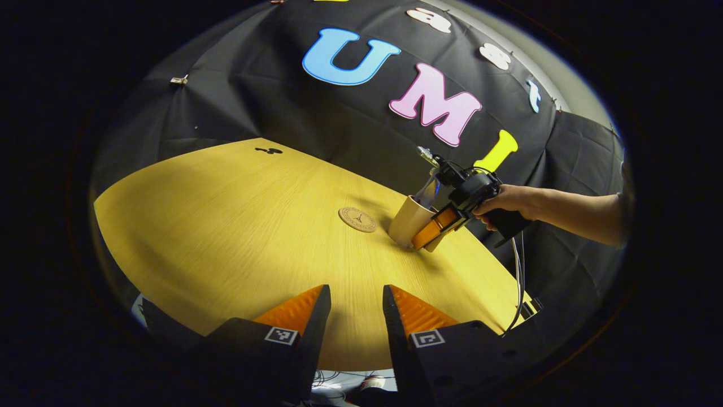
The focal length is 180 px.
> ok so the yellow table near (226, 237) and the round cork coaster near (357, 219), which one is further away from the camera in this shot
the round cork coaster
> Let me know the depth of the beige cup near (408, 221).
36.7 cm
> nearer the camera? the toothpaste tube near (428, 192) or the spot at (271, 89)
the toothpaste tube near (428, 192)
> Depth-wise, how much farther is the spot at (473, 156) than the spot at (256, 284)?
54.3 cm
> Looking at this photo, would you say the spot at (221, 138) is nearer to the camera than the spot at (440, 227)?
no
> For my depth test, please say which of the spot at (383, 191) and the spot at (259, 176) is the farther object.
the spot at (383, 191)
